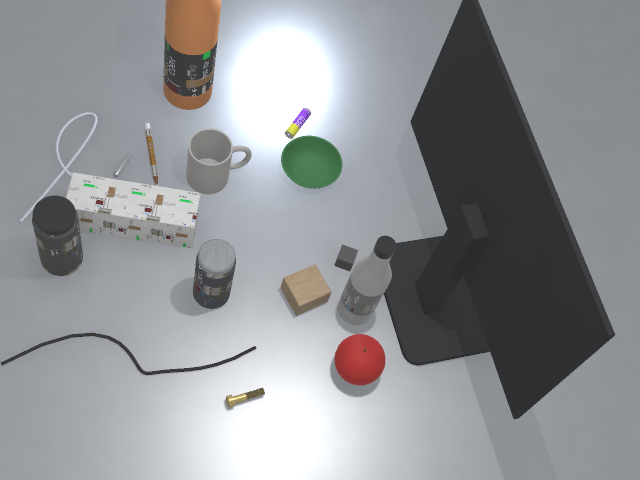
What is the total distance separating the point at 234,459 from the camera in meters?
1.421

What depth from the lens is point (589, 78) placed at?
189.0 centimetres

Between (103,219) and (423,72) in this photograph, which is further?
(423,72)

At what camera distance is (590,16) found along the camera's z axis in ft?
6.464

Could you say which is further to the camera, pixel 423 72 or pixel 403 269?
pixel 423 72

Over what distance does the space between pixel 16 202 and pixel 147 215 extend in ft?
0.764

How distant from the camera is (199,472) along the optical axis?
1.403 m

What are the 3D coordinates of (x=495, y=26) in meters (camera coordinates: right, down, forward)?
(0.355, -0.431, 1.914)

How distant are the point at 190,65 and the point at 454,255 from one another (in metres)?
0.551

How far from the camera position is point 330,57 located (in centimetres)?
180.7

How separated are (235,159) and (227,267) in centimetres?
31.4

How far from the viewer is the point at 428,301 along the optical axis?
5.072ft

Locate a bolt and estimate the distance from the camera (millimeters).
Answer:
[244,397], 1453 millimeters

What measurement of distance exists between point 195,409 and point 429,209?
550 millimetres

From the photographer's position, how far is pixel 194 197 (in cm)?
153.4

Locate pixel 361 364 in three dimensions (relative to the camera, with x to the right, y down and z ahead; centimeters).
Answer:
(6.4, 19.1, 145.0)

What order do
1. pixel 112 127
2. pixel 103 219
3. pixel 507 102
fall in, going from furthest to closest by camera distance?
pixel 112 127 > pixel 103 219 > pixel 507 102

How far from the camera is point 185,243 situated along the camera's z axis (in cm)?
155.8
